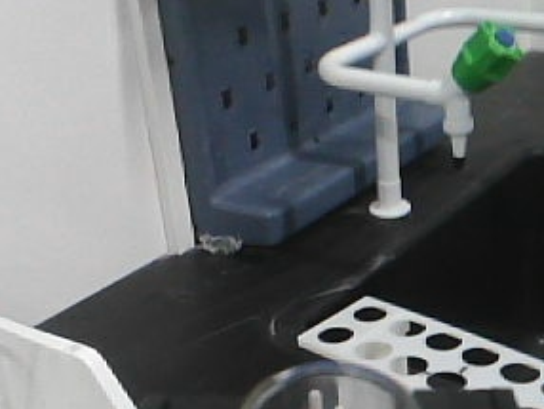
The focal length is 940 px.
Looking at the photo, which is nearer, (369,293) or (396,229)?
(369,293)

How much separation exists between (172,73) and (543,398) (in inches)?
20.39

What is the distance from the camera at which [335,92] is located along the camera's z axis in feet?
3.609

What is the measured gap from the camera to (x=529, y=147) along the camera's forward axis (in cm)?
112.0

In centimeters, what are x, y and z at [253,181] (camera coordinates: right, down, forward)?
(-1.9, -2.3, 98.2)

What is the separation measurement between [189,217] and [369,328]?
390mm

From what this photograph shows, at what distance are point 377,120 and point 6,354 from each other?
1.561ft

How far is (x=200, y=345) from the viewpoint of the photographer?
0.787m

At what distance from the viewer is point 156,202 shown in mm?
942

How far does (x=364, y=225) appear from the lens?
0.967 m

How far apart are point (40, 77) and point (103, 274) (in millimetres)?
202

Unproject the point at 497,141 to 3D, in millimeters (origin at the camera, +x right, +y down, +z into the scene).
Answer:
(281, -78, 1155)

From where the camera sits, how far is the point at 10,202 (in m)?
0.809

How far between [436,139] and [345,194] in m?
0.191

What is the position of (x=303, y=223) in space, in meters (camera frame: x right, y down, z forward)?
(0.032, 0.020, 0.940)

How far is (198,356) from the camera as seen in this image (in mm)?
771

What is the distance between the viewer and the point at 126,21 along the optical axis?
0.875 metres

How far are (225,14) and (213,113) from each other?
0.097 metres

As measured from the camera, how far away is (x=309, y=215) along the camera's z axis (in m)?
0.947
